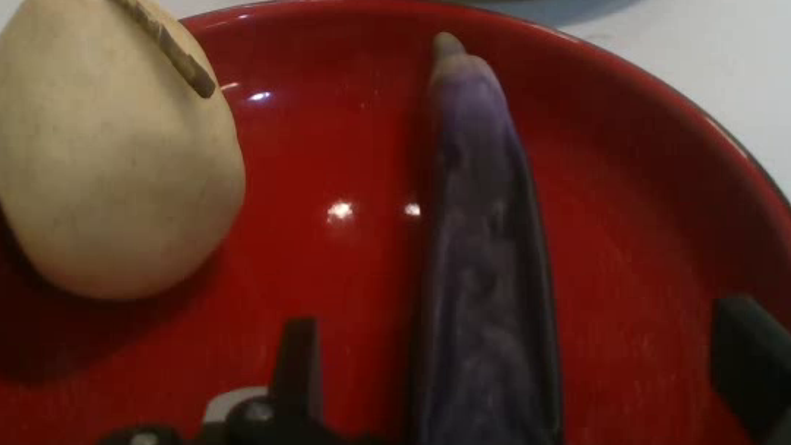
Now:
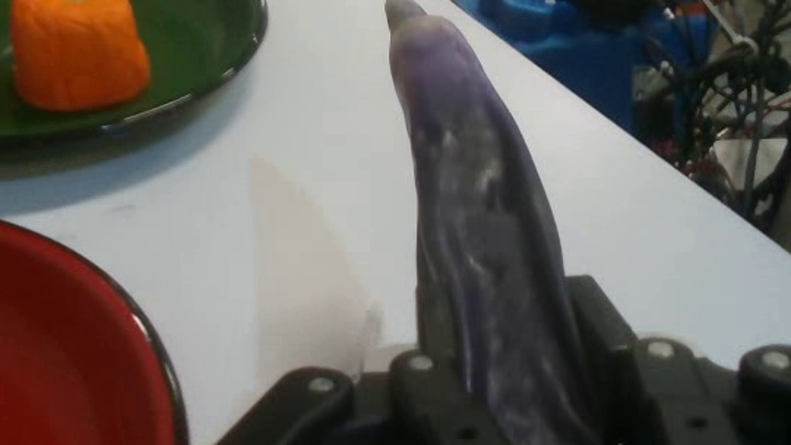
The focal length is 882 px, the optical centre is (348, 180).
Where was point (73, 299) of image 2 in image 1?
[627, 99]
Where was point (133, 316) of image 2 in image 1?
[707, 117]
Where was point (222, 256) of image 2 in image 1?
[713, 89]
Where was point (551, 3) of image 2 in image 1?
out of view
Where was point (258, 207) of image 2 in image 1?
[735, 46]
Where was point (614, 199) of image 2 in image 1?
out of view
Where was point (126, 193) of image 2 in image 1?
[595, 23]
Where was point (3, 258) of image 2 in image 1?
[544, 57]
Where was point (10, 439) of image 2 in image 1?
[566, 223]
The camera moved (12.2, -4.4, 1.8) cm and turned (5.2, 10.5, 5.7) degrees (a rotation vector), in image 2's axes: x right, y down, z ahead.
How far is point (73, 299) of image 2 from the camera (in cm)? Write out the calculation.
In image 1: (627, 99)
Lens distortion: small
Without the rotation = (627, 99) rotated by (-5.2, -10.5, -5.7) degrees = (451, 163)
Shift in x = 451 − 73 = 378 px
Pixels from centre = 451 − 348 = 103 px
Depth = (focal length × move right − pixels from centre × move ahead) / shift = (882 × 12.2 − 103 × 1.8) / 378 = (10760.4 − 185.4) / 378 = 10575 / 378 = 28.0 cm
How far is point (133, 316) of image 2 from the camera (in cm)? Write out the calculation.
In image 1: (707, 117)
Lens distortion: small
Without the rotation = (707, 117) rotated by (-5.2, -10.5, -5.7) degrees = (525, 173)
Shift in x = 525 − 133 = 392 px
Pixels from centre = 525 − 348 = 177 px
Depth = (focal length × move right − pixels from centre × move ahead) / shift = (882 × 12.2 − 177 × 1.8) / 392 = (10760.4 − 318.6) / 392 = 10441.8 / 392 = 26.6 cm
